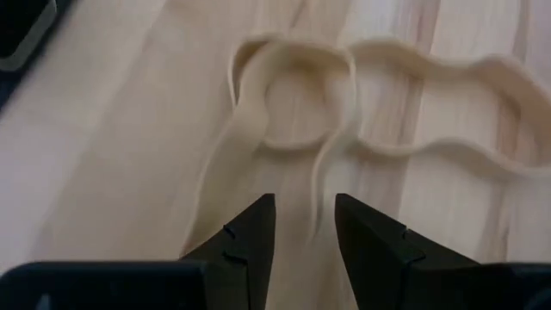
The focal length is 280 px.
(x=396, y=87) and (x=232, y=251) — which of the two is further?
(x=396, y=87)

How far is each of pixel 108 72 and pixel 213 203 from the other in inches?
3.45

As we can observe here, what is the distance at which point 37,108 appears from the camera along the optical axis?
0.134 metres

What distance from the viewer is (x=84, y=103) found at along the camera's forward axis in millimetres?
135

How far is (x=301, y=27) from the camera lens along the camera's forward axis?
0.147 metres

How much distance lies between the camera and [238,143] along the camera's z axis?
0.125 m

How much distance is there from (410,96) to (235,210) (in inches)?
3.98

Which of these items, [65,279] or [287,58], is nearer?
[65,279]

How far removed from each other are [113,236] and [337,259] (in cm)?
9.6

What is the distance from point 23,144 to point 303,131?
0.132 m

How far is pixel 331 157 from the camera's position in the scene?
0.128m

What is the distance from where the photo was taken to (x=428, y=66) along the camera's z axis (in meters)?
0.141

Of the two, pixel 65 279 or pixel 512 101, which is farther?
pixel 512 101

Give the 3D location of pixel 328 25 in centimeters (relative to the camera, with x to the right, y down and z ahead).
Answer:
(2.8, -7.0, 14.8)

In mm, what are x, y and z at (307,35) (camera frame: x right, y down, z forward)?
(16, -63, 145)

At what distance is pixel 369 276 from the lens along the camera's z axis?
0.244 ft

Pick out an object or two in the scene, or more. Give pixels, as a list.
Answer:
- tan rubber band [314, 202]

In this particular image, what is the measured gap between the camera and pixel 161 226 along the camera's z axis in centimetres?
12.0
